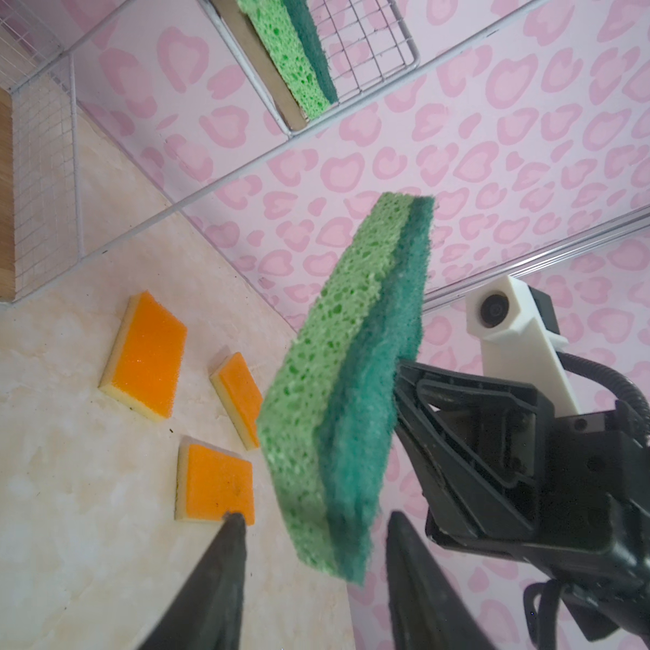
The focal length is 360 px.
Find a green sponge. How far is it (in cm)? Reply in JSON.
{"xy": [336, 394], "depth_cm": 8.4}
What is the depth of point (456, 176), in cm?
63.5
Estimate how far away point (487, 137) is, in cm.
58.6
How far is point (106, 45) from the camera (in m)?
0.414
